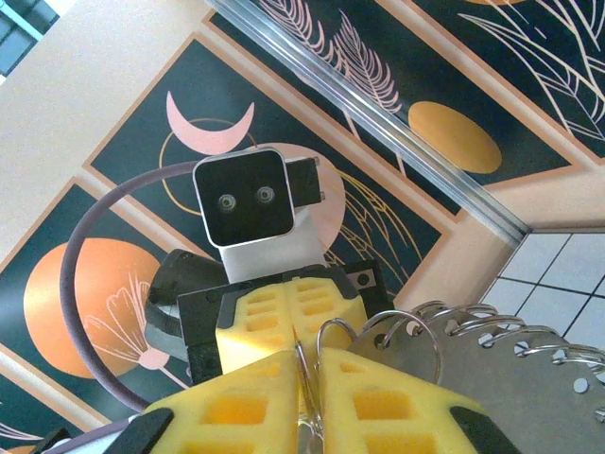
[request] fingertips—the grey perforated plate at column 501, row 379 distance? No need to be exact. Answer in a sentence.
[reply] The straight-line distance between the gripper tips and the grey perforated plate at column 501, row 379 is 6 cm.
